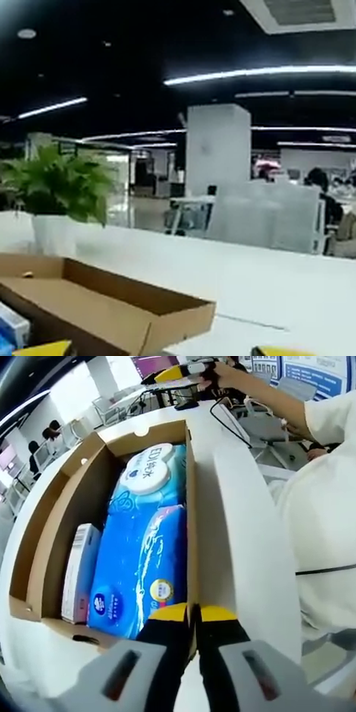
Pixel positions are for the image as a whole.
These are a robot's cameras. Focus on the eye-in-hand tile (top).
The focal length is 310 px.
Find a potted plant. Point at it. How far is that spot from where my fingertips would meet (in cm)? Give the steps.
Where the fingertips would meet: at (178, 336), depth ≈ 12.8 cm
Potted plant: at (59, 188), depth ≈ 87.0 cm
Ahead = object depth − fingertip depth = 87.0 − 12.8 = 74.2 cm
Right of the fingertips ≈ -28.3 cm
Down from the fingertips ≈ -12.0 cm
Straight-line distance = √(ahead² + right² + down²) = √(74.2² + (-28.3)² + (-12.0)²) = 80.3 cm
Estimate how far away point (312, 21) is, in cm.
211.2
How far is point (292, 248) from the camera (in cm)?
108.8
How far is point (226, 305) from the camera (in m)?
0.580
